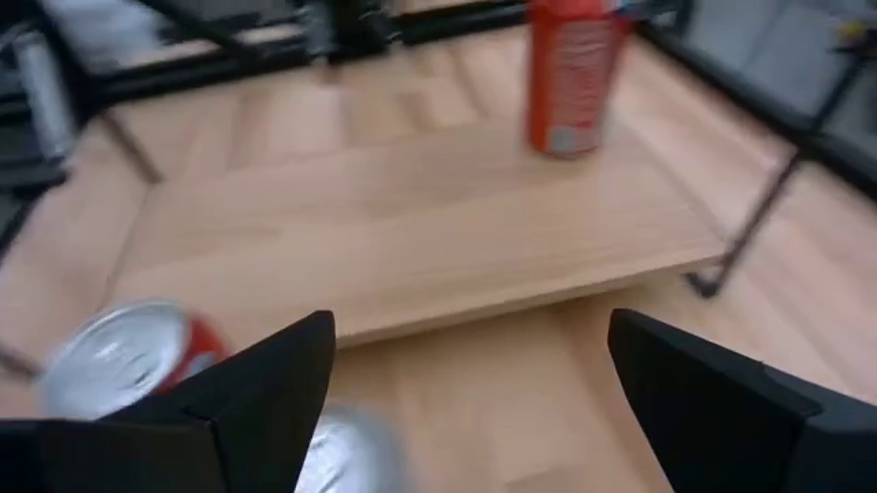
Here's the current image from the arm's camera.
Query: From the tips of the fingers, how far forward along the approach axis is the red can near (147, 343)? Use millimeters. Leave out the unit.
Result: 58
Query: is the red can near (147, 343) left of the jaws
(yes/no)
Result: Yes
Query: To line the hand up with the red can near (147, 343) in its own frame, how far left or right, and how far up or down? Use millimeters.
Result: 128 left and 43 down
